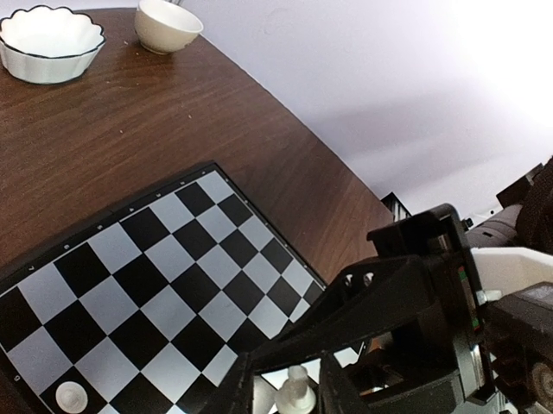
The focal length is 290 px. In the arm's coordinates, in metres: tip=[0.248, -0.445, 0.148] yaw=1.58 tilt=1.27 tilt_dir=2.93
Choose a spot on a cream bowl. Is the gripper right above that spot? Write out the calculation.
Cream bowl: pixel (166, 28)
Spot straight below the gripper: (276, 369)
Offset right in the picture ≈ -0.172 m
Offset up in the picture ≈ 0.398 m
Picture right, in the arm's axes = (cos(yaw), sin(yaw)) = (cos(1.58), sin(1.58)) = (-0.009, 1.000)
Picture up, in the arm's axes = (-sin(yaw), cos(yaw)) = (-1.000, -0.009)
Move = offset right · picture right + offset up · picture up = -0.172 · (-0.009, 1.000) + 0.398 · (-1.000, -0.009) = (-0.396, -0.176) m
New position = tip + move = (0.248, -0.445) + (-0.396, -0.176) = (-0.148, -0.621) m
Distance to move = √((-0.396)² + (-0.176)²) = 0.433 m
Lined up (within 0.02 m)? 0.433 ≥ 0.02, so no
